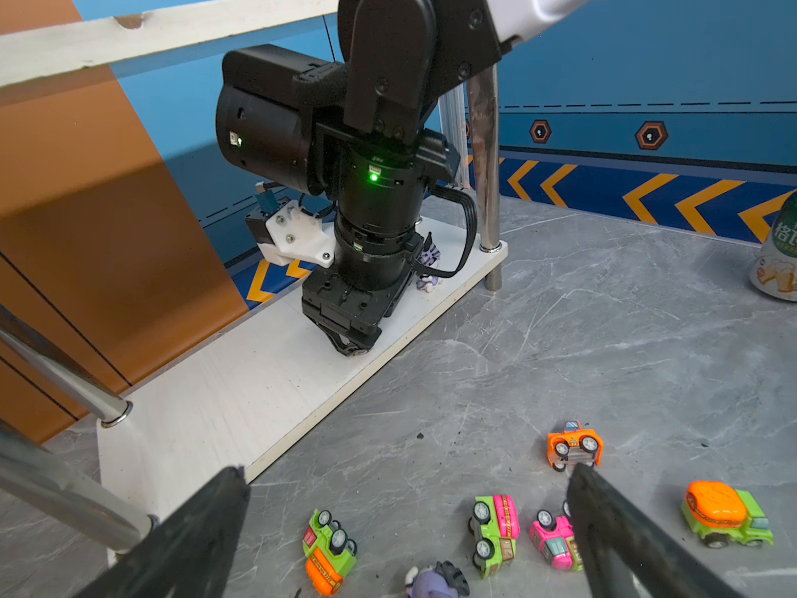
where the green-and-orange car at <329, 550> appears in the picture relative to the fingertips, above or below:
below
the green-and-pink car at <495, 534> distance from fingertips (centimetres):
21
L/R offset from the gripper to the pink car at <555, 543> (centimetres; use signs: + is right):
+11
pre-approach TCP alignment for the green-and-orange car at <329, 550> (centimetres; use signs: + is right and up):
(-6, -20)
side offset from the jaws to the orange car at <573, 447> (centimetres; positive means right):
+15
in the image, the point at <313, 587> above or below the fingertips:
below
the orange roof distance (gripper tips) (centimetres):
27
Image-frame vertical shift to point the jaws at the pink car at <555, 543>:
down
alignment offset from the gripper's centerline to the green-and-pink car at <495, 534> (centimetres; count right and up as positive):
(+7, -18)
